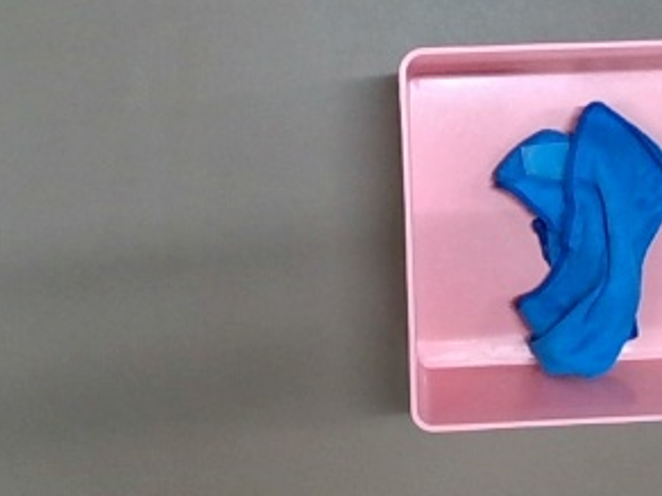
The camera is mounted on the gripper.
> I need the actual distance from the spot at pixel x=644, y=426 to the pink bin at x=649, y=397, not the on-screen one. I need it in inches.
Somewhere around 3.2 inches.
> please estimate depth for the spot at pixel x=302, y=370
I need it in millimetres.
It's 659 millimetres away.
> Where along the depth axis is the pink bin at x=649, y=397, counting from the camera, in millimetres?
Roughly 587 millimetres from the viewpoint.
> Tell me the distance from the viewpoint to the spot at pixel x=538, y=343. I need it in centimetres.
Its depth is about 61.8 centimetres.
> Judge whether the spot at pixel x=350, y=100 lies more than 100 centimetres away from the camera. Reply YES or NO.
NO.
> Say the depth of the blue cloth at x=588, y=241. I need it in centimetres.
60.2 centimetres, roughly.
